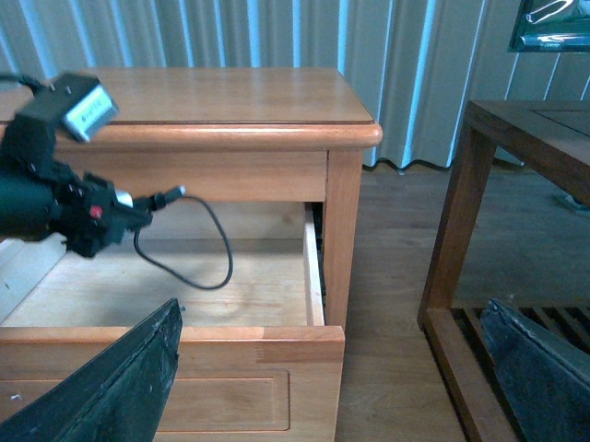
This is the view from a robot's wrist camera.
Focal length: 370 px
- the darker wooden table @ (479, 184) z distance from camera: 23.9 in.
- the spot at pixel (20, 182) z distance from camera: 9.2 in.
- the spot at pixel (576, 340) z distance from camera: 27.1 in.
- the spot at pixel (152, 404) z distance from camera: 3.2 in.
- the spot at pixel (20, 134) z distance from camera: 9.2 in.
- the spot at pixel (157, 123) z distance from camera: 14.5 in.
